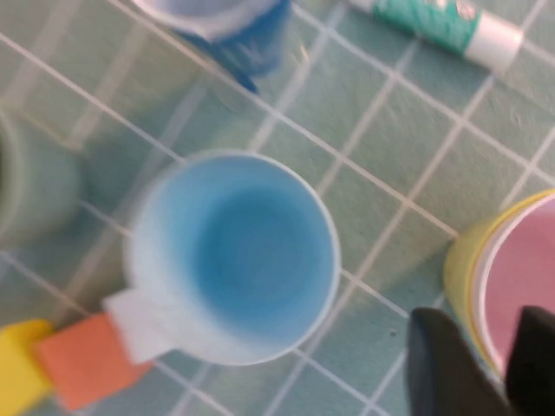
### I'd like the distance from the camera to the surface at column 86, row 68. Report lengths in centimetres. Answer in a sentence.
The depth of the surface at column 86, row 68 is 29.1cm.

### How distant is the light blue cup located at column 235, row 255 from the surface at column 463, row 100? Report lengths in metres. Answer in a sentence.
The actual distance between the surface at column 463, row 100 and the light blue cup located at column 235, row 255 is close to 0.140m.

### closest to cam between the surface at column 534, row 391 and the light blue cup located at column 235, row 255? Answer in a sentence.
When the surface at column 534, row 391 and the light blue cup located at column 235, row 255 are compared by distance to the camera, the closer is the surface at column 534, row 391.

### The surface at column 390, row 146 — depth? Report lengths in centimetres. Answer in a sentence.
The surface at column 390, row 146 has a depth from the camera of 27.7cm.

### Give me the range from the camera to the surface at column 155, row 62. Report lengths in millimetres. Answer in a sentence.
The camera is separated from the surface at column 155, row 62 by 287mm.

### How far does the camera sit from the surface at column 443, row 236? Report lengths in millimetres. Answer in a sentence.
The surface at column 443, row 236 has a depth from the camera of 272mm.

